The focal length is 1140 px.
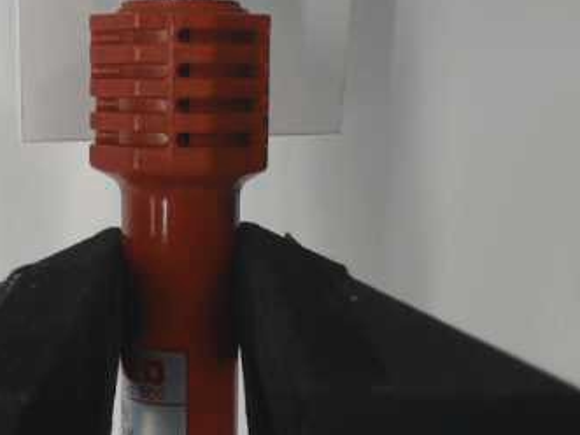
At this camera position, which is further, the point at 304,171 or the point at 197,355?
the point at 304,171

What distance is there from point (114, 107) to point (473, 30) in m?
0.093

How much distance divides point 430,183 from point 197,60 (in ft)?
0.313

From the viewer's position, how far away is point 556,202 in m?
0.240

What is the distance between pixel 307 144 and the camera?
0.223 meters

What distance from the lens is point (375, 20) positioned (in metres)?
0.216

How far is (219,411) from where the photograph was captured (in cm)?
15.6

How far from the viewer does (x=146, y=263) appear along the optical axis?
0.153 m

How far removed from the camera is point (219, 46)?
147mm

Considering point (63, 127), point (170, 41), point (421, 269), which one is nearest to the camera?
point (170, 41)

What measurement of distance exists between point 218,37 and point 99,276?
3.6cm

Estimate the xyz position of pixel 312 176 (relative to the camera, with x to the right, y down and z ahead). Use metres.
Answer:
(0.004, -0.008, 0.225)

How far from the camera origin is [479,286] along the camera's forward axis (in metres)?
0.243

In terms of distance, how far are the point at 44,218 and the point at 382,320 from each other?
0.394 ft

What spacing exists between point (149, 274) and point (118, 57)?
2.9cm

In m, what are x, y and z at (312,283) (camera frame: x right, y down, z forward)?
(0.002, 0.007, 0.125)

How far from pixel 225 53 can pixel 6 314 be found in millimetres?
53

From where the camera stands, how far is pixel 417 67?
0.727 ft

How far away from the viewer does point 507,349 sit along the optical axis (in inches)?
9.87

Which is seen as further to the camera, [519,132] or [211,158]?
[519,132]

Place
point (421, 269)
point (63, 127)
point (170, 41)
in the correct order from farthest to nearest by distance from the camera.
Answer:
point (421, 269), point (63, 127), point (170, 41)

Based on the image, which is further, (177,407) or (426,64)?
(426,64)

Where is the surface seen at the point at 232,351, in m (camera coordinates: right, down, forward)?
(-0.008, 0.018, 0.157)
